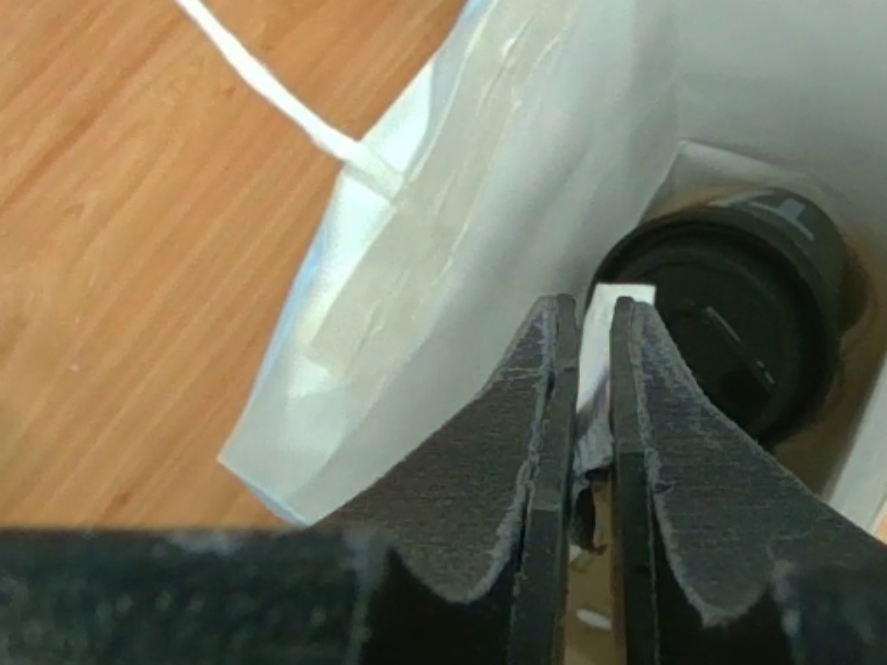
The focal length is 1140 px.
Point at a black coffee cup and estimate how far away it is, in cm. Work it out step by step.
Location: (728, 311)
Edges: (678, 210), (834, 377)
Apparent size = sqrt((834 - 678)^2 + (377 - 210)^2) = 229 px
Real size: about 7.8 cm
Distance = focal length * real size / apparent size = 1140 * 7.8 / 229 = 38.8 cm
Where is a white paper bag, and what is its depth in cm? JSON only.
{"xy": [830, 0], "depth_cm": 34.9}
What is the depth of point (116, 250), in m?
0.525
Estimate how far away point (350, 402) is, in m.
0.257
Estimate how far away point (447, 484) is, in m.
0.086
